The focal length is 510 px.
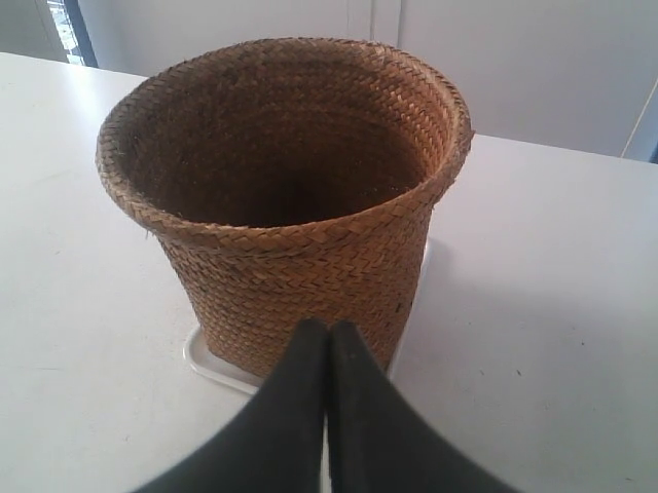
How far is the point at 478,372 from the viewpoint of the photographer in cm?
47.6

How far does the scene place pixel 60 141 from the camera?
0.773 metres

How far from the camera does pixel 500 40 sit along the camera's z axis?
3.145ft

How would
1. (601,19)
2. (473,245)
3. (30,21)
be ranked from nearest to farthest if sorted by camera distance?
(473,245) < (601,19) < (30,21)

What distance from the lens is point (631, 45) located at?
0.902m

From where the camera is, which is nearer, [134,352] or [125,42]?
[134,352]

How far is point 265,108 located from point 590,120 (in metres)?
0.794

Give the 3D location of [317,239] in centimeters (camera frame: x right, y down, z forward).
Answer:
(-0.6, 0.8, 27.0)

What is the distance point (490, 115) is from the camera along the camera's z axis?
106.7 centimetres

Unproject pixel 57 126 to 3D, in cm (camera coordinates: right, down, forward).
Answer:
(-42.5, -15.4, 80.3)

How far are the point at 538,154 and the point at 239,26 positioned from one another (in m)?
0.789

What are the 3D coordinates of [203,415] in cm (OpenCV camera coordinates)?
(-10.9, 16.7, 44.6)

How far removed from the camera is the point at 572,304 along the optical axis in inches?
21.04

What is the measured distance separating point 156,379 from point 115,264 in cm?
16.9

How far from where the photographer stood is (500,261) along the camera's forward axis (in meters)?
0.581

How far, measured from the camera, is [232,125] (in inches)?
18.55

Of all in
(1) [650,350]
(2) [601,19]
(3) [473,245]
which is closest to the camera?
(1) [650,350]

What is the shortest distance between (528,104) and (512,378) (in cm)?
71.5

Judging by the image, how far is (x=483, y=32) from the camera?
957mm

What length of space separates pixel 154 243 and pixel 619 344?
510 mm

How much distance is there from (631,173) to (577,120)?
355mm

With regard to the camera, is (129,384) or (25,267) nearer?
(129,384)

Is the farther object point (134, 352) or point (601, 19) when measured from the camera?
point (601, 19)
